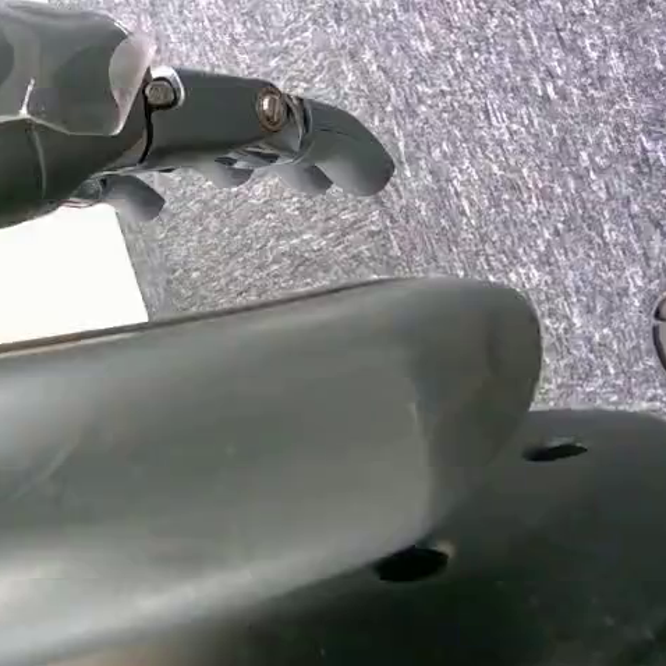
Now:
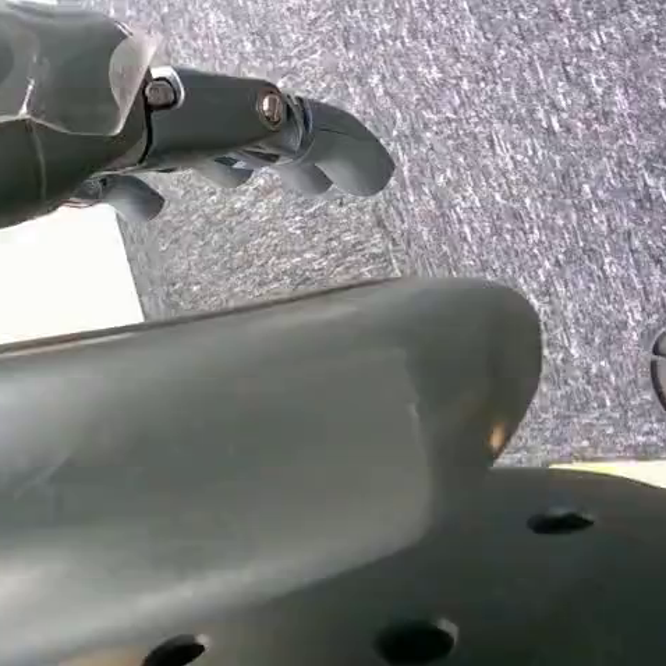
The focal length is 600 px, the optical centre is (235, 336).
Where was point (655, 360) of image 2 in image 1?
[657, 325]
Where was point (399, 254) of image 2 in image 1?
[397, 230]
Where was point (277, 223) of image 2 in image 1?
[275, 205]
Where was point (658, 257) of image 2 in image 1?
[657, 221]
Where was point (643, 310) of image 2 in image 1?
[644, 275]
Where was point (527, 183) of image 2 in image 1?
[524, 152]
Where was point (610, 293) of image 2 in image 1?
[611, 260]
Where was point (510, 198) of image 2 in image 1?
[507, 169]
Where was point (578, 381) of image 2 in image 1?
[581, 349]
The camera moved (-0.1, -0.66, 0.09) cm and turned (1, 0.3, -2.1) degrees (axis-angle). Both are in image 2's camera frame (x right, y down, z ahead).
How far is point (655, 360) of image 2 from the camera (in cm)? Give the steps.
In image 1: (657, 325)
Lens distortion: small
Without the rotation = (657, 325) rotated by (-1, -0.3, 2.1) degrees = (652, 351)
Parallax in y = 351 - 360 = -9 px, too small to triangulate
Depth by eye: about 45.2 cm
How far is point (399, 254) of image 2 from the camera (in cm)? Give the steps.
In image 1: (397, 230)
Lens distortion: small
Without the rotation = (397, 230) rotated by (-1, -0.3, 2.1) degrees = (397, 247)
Parallax in y = 247 - 254 = -7 px, too small to triangulate
Depth by eye: about 60.9 cm
